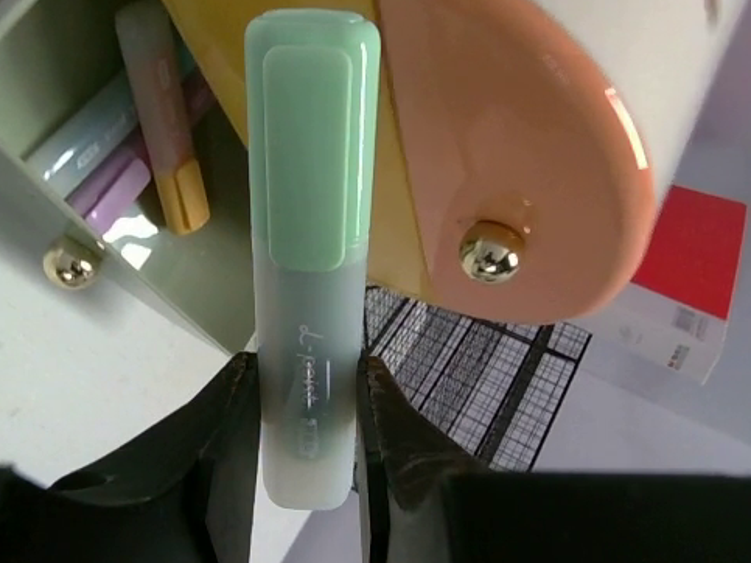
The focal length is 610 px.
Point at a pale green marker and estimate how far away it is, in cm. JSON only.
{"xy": [314, 59], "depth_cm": 10.3}
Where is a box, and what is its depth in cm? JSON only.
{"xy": [670, 316], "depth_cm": 37.5}
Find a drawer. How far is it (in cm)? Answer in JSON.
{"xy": [41, 56], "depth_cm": 23.5}
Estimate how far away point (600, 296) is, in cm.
22.3
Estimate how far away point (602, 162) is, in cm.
16.1
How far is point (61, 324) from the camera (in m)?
0.34
